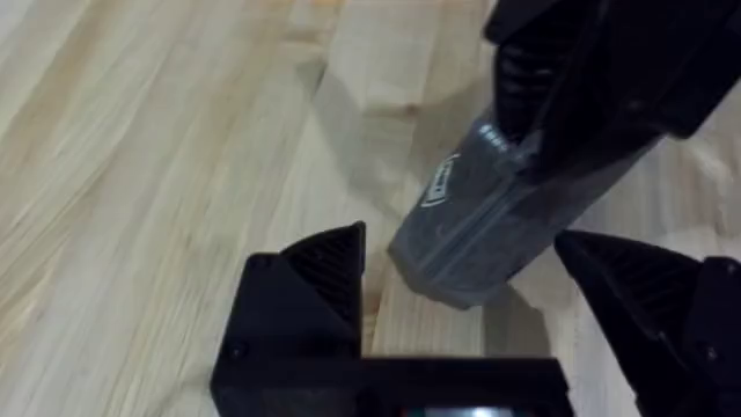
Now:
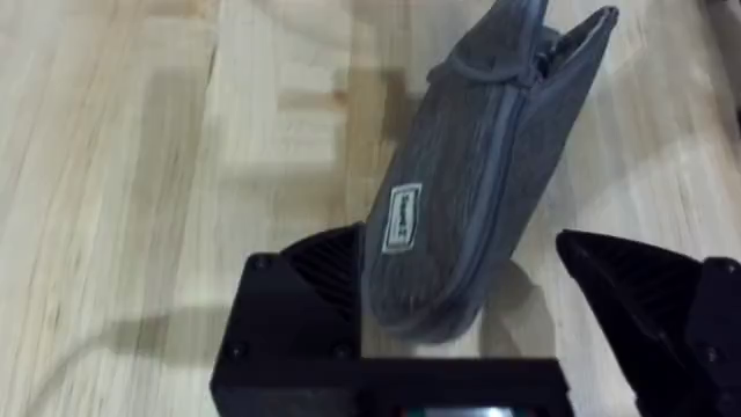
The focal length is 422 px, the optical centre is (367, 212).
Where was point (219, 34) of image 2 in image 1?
[329, 57]
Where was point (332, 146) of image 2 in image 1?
[401, 146]
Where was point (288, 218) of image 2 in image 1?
[359, 194]
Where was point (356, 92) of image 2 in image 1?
[425, 106]
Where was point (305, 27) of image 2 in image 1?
[393, 56]
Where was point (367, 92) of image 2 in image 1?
[435, 108]
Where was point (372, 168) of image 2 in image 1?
[430, 166]
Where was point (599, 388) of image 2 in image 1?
[604, 375]
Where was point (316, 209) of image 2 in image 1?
[381, 190]
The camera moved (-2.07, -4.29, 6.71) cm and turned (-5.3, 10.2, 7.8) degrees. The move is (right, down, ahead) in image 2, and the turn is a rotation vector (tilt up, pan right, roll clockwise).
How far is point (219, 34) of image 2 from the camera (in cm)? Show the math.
Same point in image 1: (329, 57)
Lens distortion: small
Without the rotation = (329, 57) rotated by (5.3, -10.2, -7.8) degrees = (223, 17)
Disparity in y = 17 - 34 = -17 px
Pixels from centre = 17 - 212 = -195 px
Depth = (focal length * move down - pixels from centre * move ahead) / disparity = (422 * (-4.29) - (-195) * 6.71) / (-17) = (-1810.38 - (-1308.45)) / (-17) = -501.93 / (-17) = 29.5 cm
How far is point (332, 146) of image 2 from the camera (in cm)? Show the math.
Same point in image 1: (401, 146)
Lens distortion: small
Without the rotation = (401, 146) rotated by (5.3, -10.2, -7.8) degrees = (314, 106)
Disparity in y = 106 - 146 = -40 px
Pixels from centre = 106 - 212 = -106 px
Depth = (focal length * move down - pixels from centre * move ahead) / disparity = (422 * (-4.29) - (-106) * 6.71) / (-40) = (-1810.38 - (-711.26)) / (-40) = -1099.12 / (-40) = 27.5 cm
